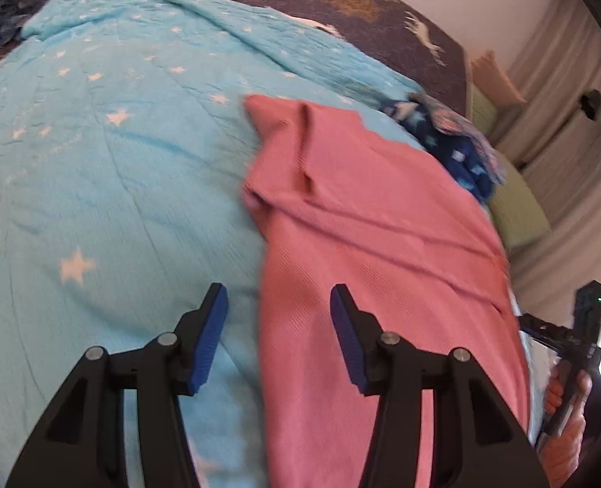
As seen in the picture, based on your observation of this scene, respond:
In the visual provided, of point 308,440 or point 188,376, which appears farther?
point 308,440

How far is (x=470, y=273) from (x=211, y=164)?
253mm

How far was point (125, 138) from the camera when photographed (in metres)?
0.133

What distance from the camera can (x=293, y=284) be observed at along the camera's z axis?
0.402ft

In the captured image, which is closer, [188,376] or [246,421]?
[188,376]

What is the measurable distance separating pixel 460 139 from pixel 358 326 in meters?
0.422

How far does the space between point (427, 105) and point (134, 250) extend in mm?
525

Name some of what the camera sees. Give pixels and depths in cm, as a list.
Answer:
- pink garment (372, 235): 16.7 cm

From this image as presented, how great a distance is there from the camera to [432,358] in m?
0.073

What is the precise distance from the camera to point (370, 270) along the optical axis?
151 mm

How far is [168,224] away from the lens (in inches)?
4.64

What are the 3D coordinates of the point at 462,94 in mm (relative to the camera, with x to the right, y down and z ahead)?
(764, -662, 829)

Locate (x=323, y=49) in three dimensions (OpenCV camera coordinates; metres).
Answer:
(0.073, -0.515, 0.528)

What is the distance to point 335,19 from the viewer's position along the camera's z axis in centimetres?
58.5

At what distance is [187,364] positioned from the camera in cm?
6.7

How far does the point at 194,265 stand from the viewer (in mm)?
114

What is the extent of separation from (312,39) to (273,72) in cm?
37.8

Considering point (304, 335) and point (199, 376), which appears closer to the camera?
point (199, 376)
